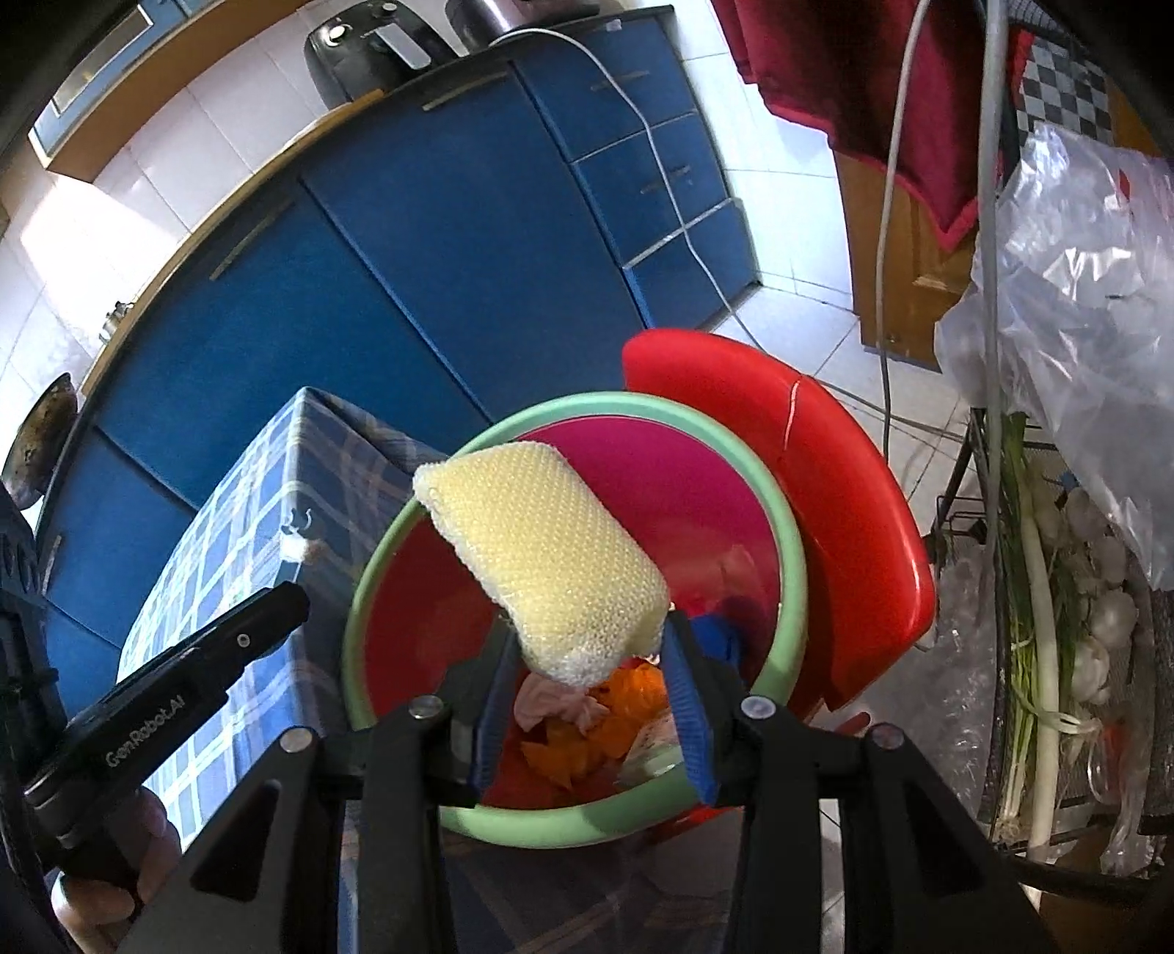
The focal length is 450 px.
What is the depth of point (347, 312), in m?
0.542
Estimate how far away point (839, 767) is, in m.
0.061
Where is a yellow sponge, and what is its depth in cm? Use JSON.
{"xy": [544, 566], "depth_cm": 11.7}
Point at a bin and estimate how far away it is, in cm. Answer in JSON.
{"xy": [789, 529], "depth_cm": 18.3}
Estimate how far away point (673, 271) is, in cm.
85.0
